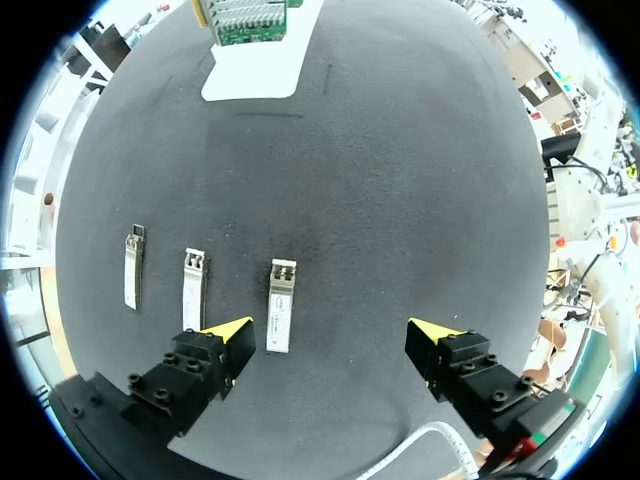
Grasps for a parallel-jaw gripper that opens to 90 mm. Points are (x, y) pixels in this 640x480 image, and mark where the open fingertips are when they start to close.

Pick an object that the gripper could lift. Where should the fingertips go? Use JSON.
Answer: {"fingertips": [[252, 303], [309, 310]]}

